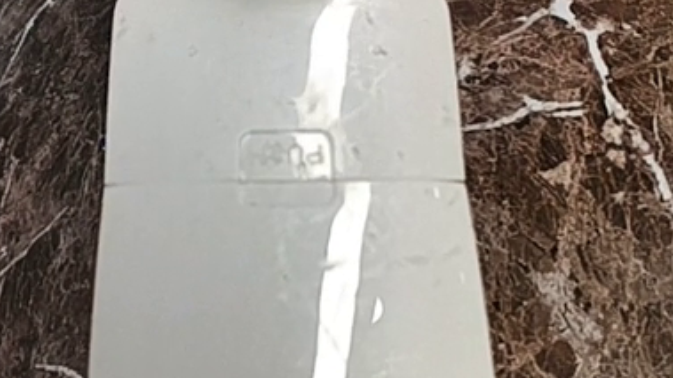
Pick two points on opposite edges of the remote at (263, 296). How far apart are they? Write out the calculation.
Actual size ≈ 5.3 cm
Edges: (95, 296), (483, 296)
Size in the image = 483 − 95 = 388 px
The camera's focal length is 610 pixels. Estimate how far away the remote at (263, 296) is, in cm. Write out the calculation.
Depth = focal length × actual size / size in the image = 610 × 5.3 / 388 = 8.3 cm
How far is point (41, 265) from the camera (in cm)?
37.2
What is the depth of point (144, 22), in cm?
9.1
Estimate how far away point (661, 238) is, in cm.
22.3
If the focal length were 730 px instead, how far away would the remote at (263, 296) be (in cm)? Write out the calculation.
Depth = focal length × actual size / size in the image = 730 × 5.3 / 388 = 10.0 cm
